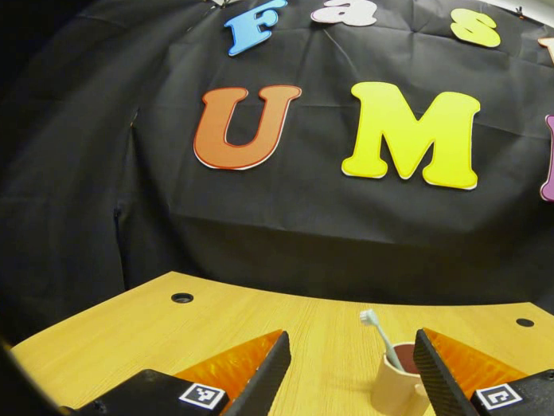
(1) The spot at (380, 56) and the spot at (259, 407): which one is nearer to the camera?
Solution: The spot at (259, 407) is closer to the camera.
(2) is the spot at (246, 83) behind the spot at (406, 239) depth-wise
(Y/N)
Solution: Y
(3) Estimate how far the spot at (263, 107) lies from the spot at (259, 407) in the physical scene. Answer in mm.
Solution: 685 mm or so.
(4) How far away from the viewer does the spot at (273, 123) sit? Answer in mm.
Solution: It's 622 mm away.
